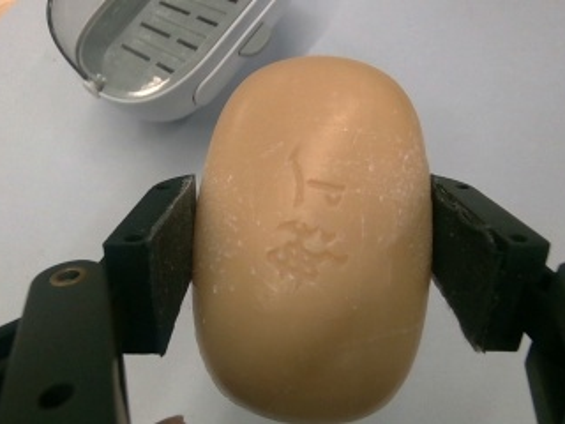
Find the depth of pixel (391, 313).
That's 0.085m.
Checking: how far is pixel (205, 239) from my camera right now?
0.093m or so.
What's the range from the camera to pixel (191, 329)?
0.199m.
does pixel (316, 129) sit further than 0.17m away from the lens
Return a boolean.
false
